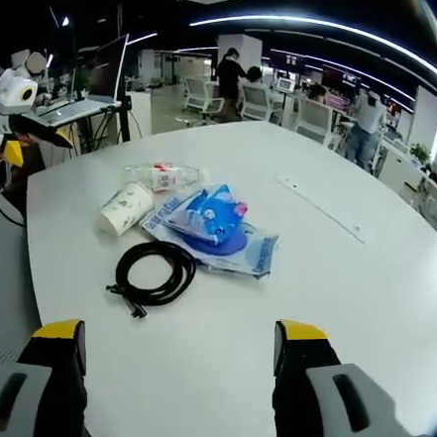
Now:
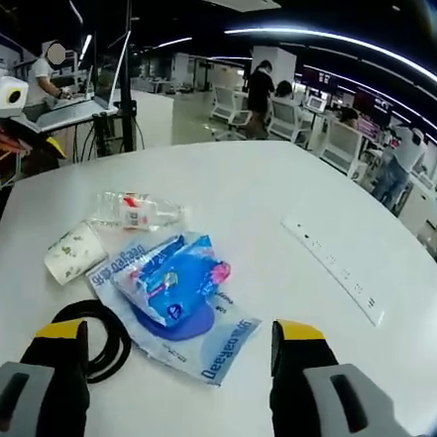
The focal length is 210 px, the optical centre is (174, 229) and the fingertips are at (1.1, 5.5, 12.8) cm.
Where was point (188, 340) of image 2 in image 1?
[233, 254]
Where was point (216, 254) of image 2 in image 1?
[234, 197]
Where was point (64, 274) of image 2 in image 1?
[122, 224]
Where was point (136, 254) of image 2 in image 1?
[174, 204]
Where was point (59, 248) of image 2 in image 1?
[116, 202]
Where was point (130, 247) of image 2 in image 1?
[169, 199]
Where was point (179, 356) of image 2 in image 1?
[232, 263]
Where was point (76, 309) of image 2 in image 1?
[139, 250]
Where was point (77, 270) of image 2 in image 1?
[132, 219]
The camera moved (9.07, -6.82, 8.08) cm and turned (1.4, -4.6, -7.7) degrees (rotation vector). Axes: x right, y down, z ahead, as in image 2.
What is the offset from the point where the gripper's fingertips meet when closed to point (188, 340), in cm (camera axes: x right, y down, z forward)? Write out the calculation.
Match in image 1: (233, 254)
Lens distortion: too large to triangulate
Depth: about 21.2 cm
Right of the camera: about 1.6 cm
Down from the camera: about 12.5 cm
Offset = (right, down, depth) - fingertips = (1.6, 12.5, 21.2) - (1.1, 5.5, 12.8) = (0.5, 7.0, 8.4) cm
Would the fingertips close on that exact spot? no
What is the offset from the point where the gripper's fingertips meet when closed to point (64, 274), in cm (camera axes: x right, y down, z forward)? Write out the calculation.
Match in image 1: (122, 224)
Lens distortion: too large to triangulate
Depth: about 24.1 cm
Right of the camera: about -14.3 cm
Down from the camera: about 5.9 cm
Offset = (right, down, depth) - fingertips = (-14.3, 5.9, 24.1) - (1.1, 5.5, 12.8) = (-15.4, 0.4, 11.3) cm
Would the fingertips close on that exact spot? no
